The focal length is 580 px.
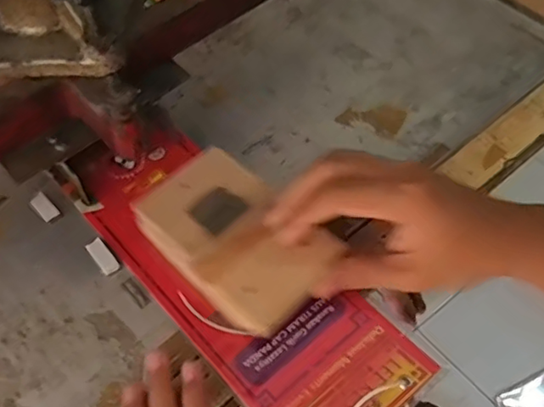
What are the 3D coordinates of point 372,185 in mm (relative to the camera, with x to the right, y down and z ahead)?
(60, -10, 356)

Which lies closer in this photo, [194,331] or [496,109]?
[194,331]

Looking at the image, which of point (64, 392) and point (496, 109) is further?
point (496, 109)

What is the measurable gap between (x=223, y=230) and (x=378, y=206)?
10.2 centimetres

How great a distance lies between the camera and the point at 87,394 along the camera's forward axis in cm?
36.0

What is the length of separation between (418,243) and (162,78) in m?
0.243

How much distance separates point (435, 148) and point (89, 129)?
0.879ft

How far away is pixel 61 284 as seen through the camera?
40.5 centimetres

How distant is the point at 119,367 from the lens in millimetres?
369

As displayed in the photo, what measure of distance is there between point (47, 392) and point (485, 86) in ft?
1.375

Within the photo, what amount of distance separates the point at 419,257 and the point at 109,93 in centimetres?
21.7

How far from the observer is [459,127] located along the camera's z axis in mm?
486

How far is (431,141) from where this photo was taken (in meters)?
0.473

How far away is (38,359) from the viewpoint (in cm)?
37.2

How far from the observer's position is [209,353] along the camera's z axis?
371 millimetres

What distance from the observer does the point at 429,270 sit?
36.0cm

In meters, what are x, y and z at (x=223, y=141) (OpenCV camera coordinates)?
(-0.041, -0.051, 0.486)

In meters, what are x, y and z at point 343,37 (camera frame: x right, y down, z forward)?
(0.064, -0.151, 0.549)

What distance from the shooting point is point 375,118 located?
489 mm

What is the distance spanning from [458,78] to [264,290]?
277 millimetres
